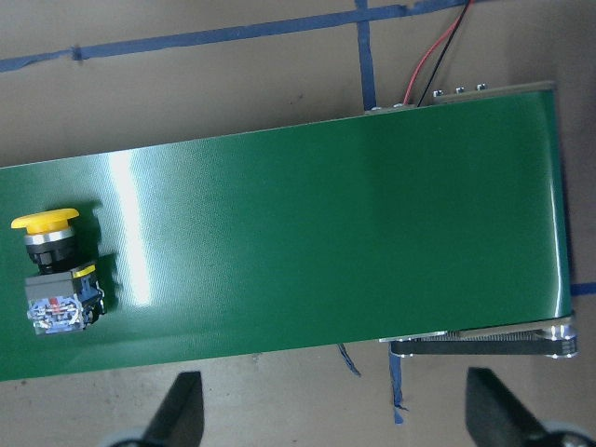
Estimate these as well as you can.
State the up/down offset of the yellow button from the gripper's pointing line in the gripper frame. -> 4.5 centimeters up.
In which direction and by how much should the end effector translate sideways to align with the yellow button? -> 17.7 centimeters to the left.
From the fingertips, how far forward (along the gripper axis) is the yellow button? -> Roughly 13.0 centimeters.
